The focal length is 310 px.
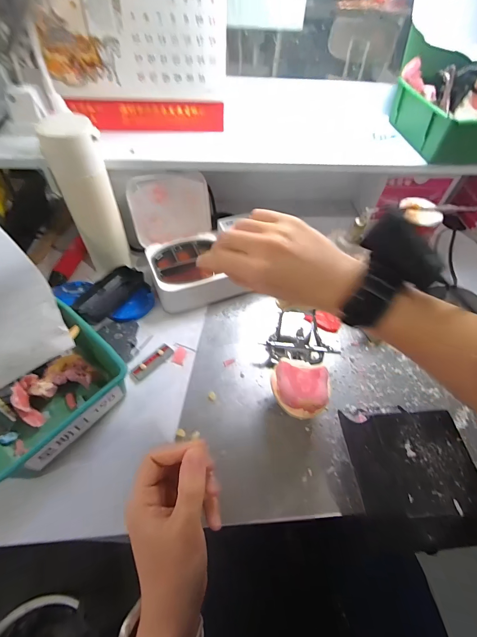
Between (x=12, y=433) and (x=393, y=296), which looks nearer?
(x=393, y=296)

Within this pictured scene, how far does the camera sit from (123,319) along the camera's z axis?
46.6 cm

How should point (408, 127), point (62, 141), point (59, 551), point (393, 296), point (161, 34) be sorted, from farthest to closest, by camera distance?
point (59, 551) → point (408, 127) → point (161, 34) → point (62, 141) → point (393, 296)

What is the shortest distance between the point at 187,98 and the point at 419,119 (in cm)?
35.3

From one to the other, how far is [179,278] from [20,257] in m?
0.203

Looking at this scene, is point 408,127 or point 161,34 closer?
point 161,34

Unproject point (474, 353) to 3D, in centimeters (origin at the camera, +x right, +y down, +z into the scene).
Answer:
(19.7, 2.9, 25.5)

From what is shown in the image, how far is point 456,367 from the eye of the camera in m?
0.268

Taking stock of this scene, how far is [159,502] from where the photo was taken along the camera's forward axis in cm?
24.5

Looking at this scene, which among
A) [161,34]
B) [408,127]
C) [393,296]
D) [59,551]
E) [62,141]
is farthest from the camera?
[59,551]

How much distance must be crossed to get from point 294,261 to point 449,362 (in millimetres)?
162

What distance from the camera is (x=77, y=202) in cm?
41.4

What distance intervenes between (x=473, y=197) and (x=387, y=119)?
0.894ft

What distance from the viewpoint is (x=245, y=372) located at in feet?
1.392

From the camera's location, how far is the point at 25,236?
55.4 cm

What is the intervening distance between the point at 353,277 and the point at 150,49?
425 millimetres

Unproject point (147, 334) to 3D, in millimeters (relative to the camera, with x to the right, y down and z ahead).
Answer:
(-136, 24, 457)

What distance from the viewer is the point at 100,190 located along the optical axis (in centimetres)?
41.6

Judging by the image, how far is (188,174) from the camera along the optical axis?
477mm

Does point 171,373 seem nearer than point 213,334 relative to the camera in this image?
Yes

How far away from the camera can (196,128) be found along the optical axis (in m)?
0.492

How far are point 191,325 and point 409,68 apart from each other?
540 millimetres

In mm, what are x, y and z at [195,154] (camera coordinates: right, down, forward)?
(-66, -253, 475)
